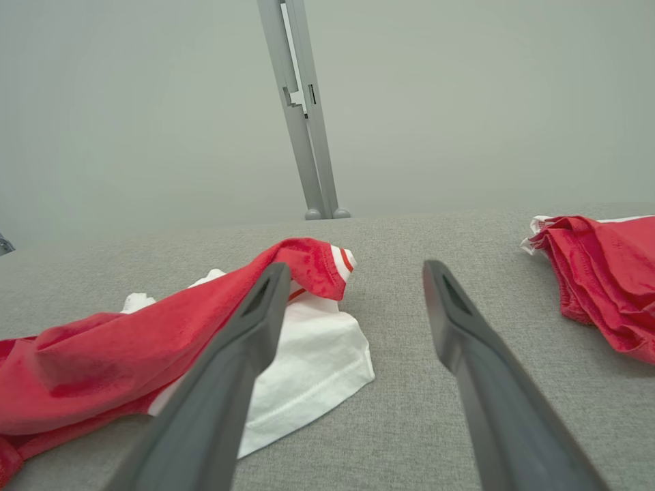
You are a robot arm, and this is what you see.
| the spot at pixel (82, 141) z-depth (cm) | 80.4 |
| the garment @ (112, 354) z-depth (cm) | 18.4 |
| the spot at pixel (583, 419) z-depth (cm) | 18.1 |
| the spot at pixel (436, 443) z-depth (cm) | 18.7 |
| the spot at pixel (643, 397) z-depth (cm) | 18.3 |
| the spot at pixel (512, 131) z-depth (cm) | 59.4 |
